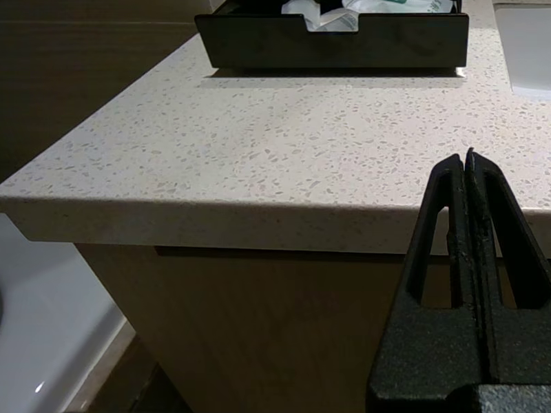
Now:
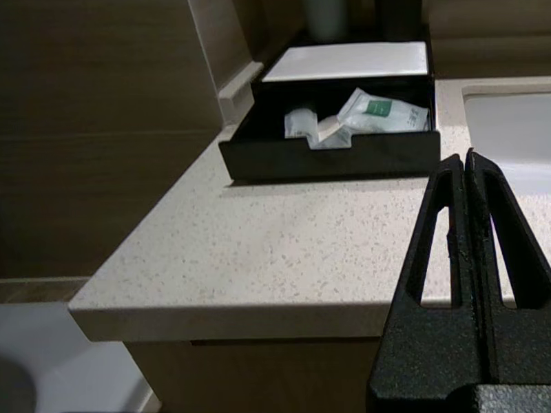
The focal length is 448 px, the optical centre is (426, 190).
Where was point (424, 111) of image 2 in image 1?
[449, 2]
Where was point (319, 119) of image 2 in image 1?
[323, 10]
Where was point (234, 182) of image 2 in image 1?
[216, 72]
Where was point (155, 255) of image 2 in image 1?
[110, 143]
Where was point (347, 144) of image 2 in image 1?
[353, 29]
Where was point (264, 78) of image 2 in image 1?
out of view
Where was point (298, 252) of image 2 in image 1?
[285, 147]
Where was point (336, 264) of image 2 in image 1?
[331, 162]
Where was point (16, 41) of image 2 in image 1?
out of view
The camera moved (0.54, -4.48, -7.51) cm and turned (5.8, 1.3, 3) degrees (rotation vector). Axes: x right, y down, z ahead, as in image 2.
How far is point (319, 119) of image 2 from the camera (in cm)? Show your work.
Same point in image 1: (323, 10)
Lens distortion: small
Without the rotation = (323, 10) rotated by (-5.8, -1.3, -3) degrees = (308, 66)
Disparity in y = 66 − 119 = -53 px
Pixels from centre = 66 − 190 = -124 px
Depth = (focal length × move down − pixels from centre × move ahead) / disparity = (448 × (-4.48) − (-124) × (-7.51)) / (-53) = (-2007.04 − 931.24) / (-53) = -2938.28 / (-53) = 55.4 cm
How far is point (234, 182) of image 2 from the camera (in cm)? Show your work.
Same point in image 1: (216, 72)
Lens distortion: small
Without the rotation = (216, 72) rotated by (-5.8, -1.3, -3) degrees = (203, 130)
Disparity in y = 130 − 182 = -52 px
Pixels from centre = 130 − 190 = -60 px
Depth = (focal length × move down − pixels from centre × move ahead) / disparity = (448 × (-4.48) − (-60) × (-7.51)) / (-52) = (-2007.04 − 450.6) / (-52) = -2457.64 / (-52) = 47.3 cm
